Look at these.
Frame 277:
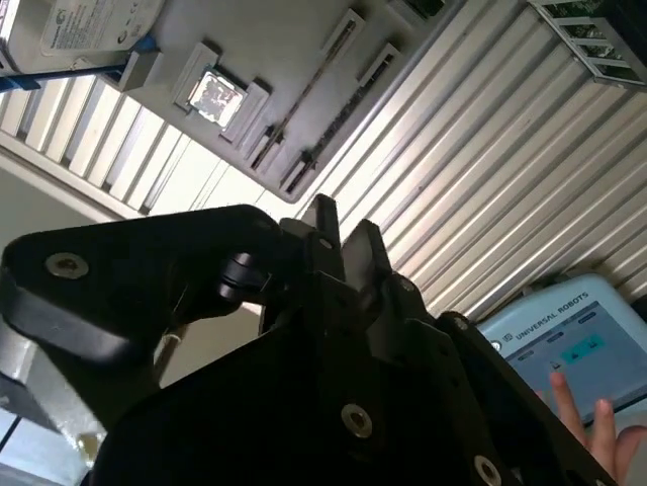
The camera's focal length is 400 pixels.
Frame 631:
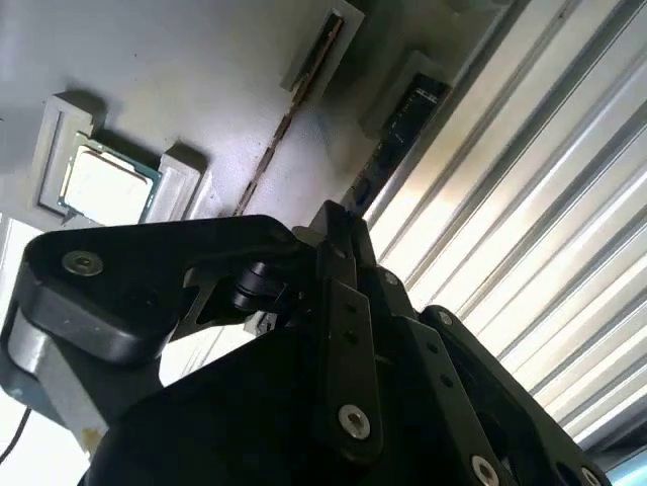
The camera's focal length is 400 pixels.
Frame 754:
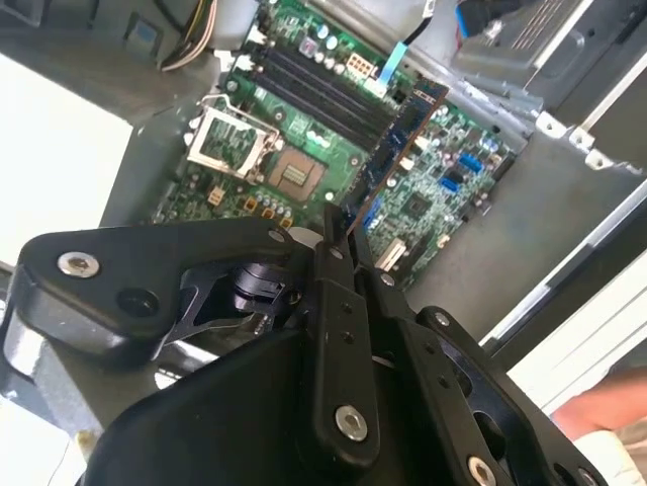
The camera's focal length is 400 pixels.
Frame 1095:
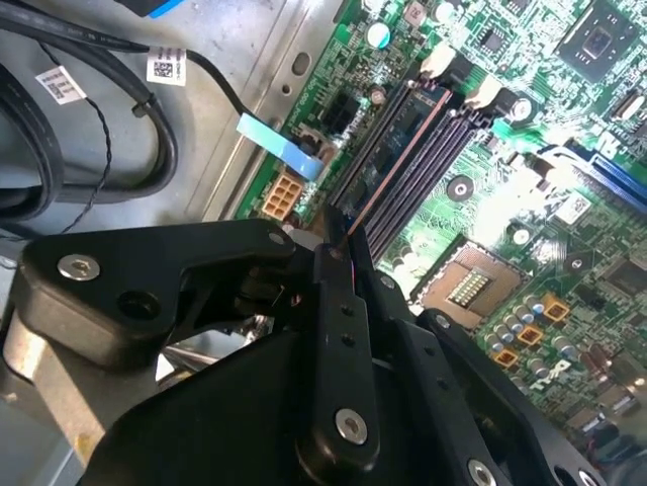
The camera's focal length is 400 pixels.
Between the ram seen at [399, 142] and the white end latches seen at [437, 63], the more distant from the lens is the ram.
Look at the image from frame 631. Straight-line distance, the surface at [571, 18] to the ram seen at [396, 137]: 4 inches.
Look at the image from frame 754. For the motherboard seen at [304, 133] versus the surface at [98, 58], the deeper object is the motherboard seen at [304, 133].
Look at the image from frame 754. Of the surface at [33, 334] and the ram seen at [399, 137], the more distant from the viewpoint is the ram seen at [399, 137].
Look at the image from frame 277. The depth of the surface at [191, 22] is 12 inches.
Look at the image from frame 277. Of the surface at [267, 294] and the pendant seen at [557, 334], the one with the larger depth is the pendant seen at [557, 334].
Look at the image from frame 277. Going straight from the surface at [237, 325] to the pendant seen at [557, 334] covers 13 inches.
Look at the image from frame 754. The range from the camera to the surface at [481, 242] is 13 inches.
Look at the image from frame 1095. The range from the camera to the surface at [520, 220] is 7 inches.
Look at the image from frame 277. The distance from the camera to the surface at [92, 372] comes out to 3 inches.
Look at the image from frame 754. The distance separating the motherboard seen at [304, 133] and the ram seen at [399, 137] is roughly 8 inches.
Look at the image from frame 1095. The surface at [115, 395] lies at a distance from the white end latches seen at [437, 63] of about 5 inches.
